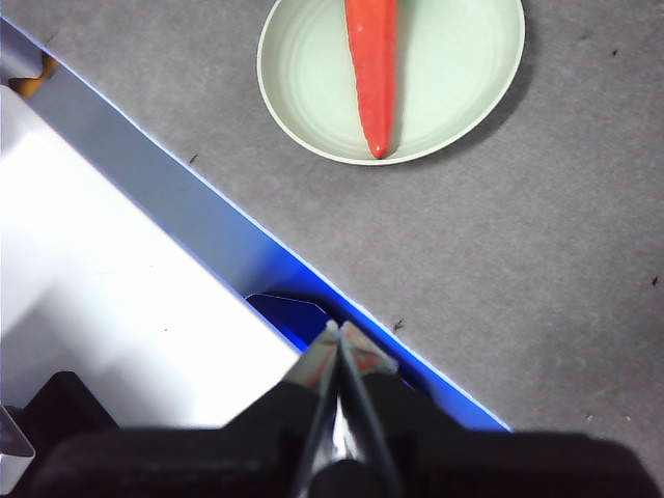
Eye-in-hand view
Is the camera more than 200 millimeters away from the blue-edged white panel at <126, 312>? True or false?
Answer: true
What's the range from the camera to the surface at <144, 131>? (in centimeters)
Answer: about 40.7 centimeters
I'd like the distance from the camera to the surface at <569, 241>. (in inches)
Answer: about 12.2 inches
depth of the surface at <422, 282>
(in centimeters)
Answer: about 32.6 centimeters
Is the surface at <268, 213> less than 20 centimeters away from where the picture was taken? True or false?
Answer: false
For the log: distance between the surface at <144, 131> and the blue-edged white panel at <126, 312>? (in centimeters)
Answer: about 15.6 centimeters
